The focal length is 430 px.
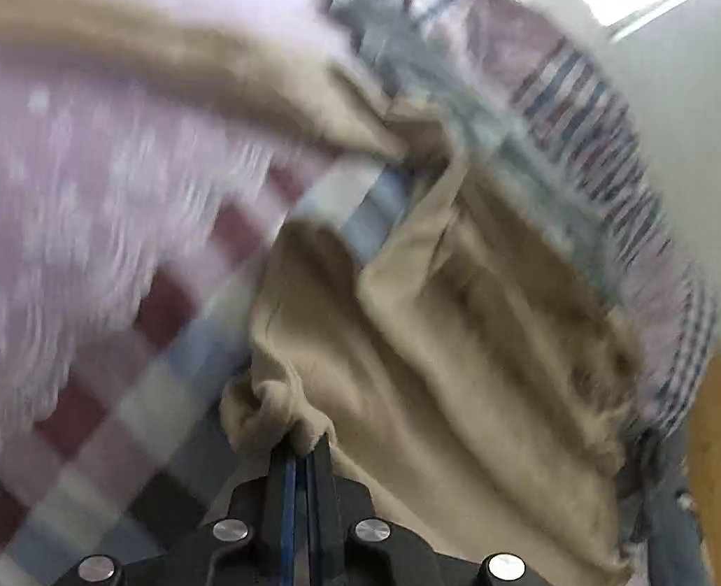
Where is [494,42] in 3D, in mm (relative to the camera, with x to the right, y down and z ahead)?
(290, -511, 744)

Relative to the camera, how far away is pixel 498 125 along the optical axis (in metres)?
0.613

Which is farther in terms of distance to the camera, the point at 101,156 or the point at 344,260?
the point at 344,260

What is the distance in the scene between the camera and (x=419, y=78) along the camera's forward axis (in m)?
0.532

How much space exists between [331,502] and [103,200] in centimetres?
12.4

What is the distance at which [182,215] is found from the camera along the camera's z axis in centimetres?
15.2

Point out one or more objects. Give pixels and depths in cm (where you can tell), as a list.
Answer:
- tan shirt (458, 354)
- bed (108, 410): 12.0 cm

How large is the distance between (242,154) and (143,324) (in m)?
0.095

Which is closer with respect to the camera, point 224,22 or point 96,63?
point 96,63

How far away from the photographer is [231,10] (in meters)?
0.241

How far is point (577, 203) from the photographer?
2.571 ft

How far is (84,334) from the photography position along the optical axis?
118 millimetres

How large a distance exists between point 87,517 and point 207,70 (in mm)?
188

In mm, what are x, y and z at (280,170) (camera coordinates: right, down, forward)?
(-38, -61, 203)

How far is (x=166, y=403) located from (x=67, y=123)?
0.370ft

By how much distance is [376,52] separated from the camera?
1.511ft

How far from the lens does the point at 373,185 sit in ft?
0.856

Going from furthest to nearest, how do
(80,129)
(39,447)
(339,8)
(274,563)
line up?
1. (339,8)
2. (80,129)
3. (39,447)
4. (274,563)
